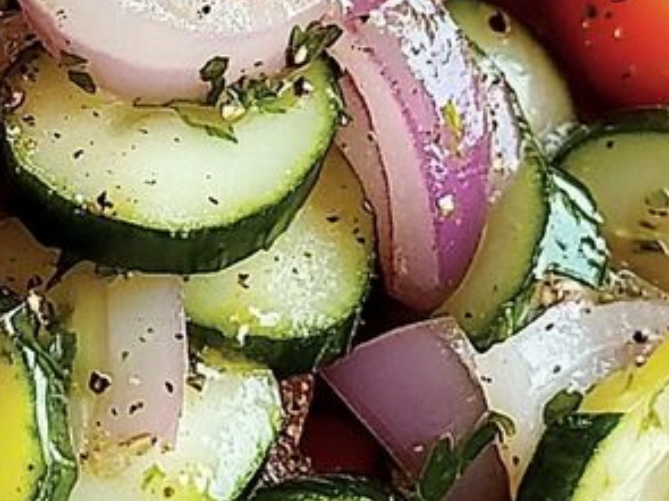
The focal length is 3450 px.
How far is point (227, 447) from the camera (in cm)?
36.3
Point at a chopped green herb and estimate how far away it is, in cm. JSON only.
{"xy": [456, 456], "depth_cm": 37.4}
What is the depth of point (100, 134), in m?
0.364
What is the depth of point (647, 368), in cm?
37.3
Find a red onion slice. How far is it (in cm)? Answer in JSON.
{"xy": [391, 103], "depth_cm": 37.2}
